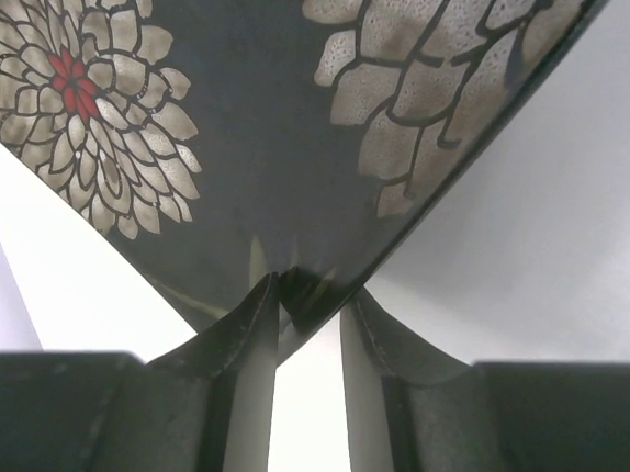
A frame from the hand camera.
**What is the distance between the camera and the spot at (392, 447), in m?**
0.054 metres

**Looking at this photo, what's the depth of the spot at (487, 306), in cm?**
13.7 centimetres

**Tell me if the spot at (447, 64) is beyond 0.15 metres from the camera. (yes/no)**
no

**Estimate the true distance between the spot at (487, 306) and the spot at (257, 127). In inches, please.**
3.6 inches

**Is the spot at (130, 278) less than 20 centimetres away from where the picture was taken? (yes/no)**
no

